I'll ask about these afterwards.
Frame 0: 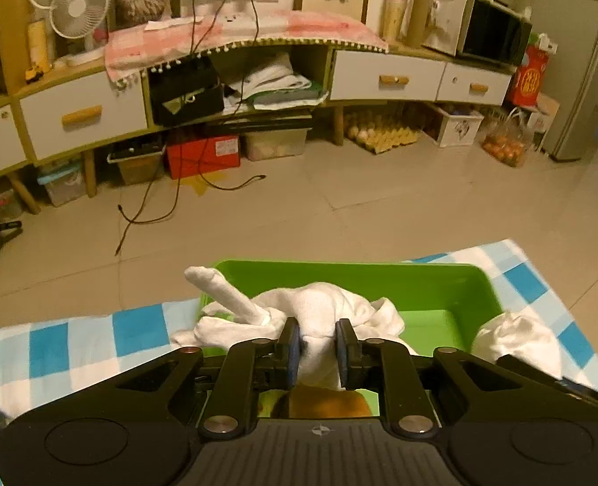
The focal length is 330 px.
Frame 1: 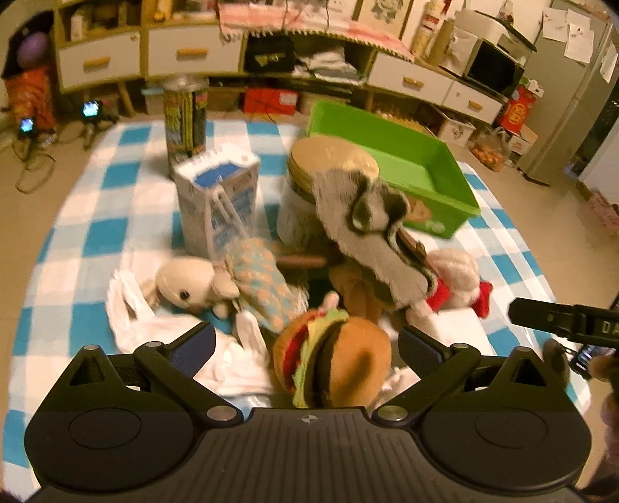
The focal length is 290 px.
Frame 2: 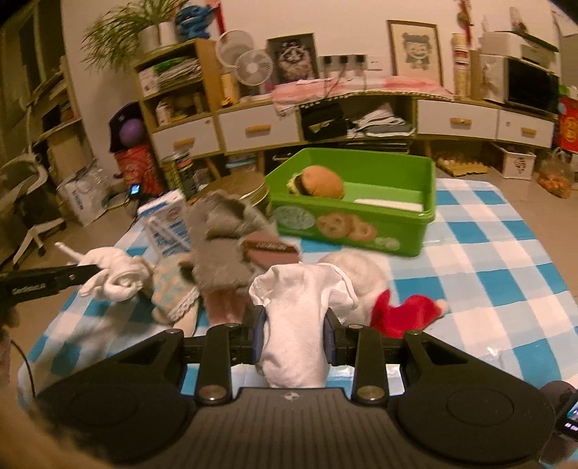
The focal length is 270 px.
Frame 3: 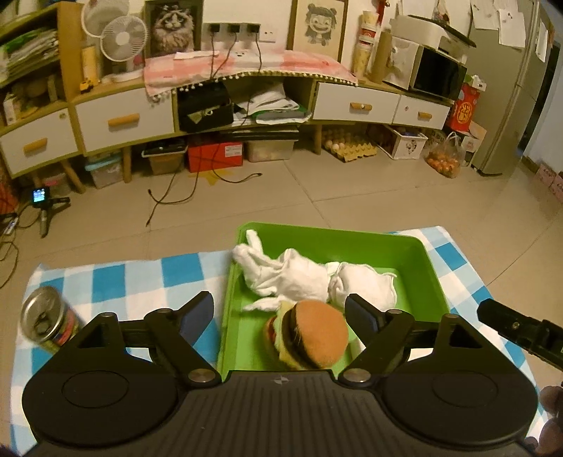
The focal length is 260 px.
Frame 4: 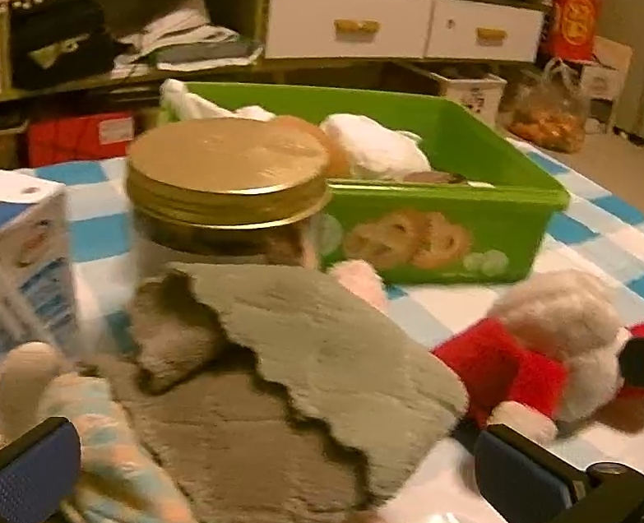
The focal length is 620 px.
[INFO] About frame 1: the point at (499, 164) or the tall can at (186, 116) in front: The tall can at (186, 116).
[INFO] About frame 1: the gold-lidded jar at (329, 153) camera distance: 246 mm.
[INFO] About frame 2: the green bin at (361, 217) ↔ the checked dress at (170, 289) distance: 229 mm.
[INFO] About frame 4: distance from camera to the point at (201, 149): 241 mm.
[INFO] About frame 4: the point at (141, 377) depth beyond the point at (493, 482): 77 mm.
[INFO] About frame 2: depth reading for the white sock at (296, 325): 122 mm.
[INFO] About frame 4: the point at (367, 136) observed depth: 442 mm.
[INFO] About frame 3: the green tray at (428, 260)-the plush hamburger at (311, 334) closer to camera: The plush hamburger.
